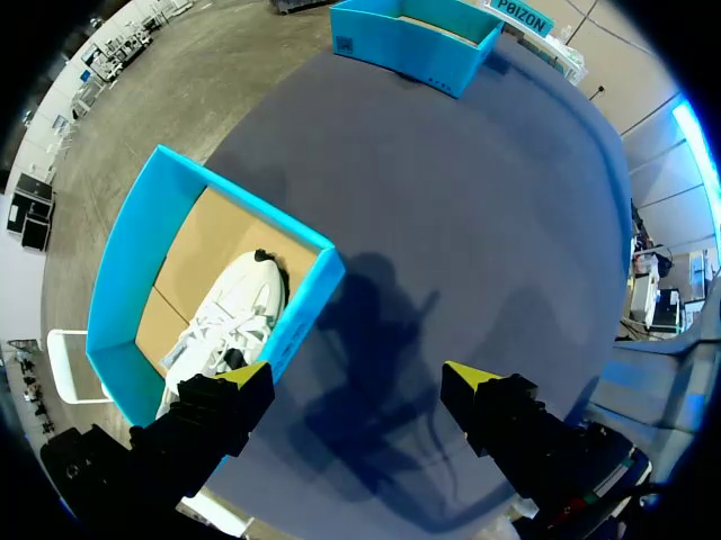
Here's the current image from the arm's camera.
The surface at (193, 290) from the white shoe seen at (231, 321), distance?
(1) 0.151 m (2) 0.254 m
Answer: 1
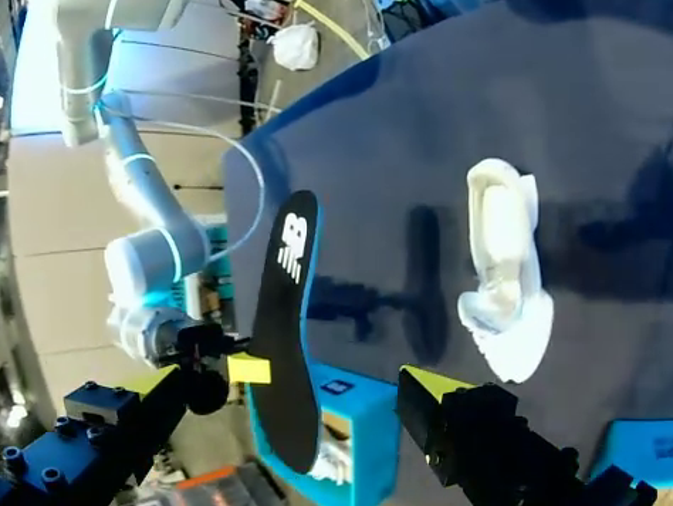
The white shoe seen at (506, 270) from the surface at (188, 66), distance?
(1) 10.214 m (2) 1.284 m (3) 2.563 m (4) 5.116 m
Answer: 3
